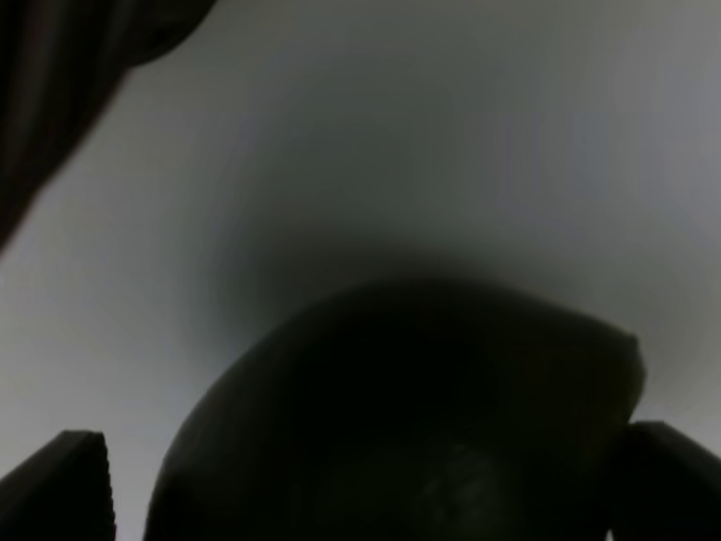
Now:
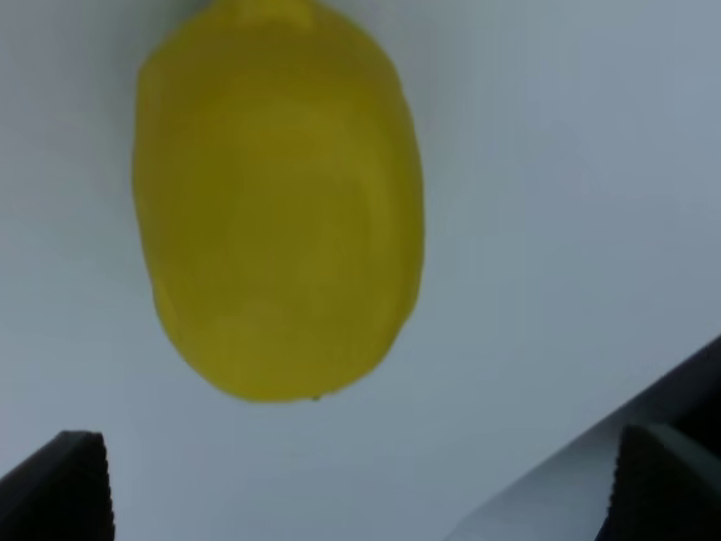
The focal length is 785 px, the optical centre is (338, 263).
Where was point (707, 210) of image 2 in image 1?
out of view
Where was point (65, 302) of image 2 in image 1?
out of view
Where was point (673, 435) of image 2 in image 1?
on the gripper
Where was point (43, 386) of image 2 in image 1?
out of view
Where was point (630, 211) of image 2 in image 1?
out of view
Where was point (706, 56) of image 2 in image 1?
out of view
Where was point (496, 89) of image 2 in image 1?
out of view
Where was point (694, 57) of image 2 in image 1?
out of view
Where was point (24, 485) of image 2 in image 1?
on the gripper
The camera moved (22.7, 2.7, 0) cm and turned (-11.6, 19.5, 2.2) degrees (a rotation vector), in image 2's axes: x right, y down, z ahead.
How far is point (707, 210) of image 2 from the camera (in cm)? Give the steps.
Same point in image 1: out of view, so can't triangulate
Depth: about 22.5 cm
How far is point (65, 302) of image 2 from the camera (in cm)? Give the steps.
Same point in image 1: out of view, so can't triangulate
Depth: about 20.7 cm
